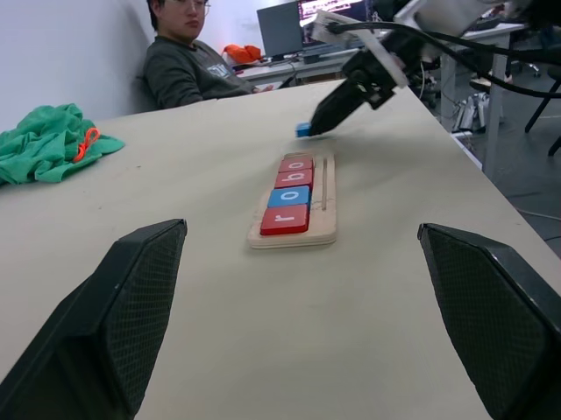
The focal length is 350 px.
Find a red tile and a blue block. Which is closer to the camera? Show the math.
Red tile: pixel (281, 220), depth ≈ 22.7 cm
Blue block: pixel (294, 196), depth ≈ 25.4 cm
Depths: 22.7 < 25.4
Answer: red tile
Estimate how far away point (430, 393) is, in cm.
10.5
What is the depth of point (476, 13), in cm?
27.9
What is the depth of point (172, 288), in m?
0.091
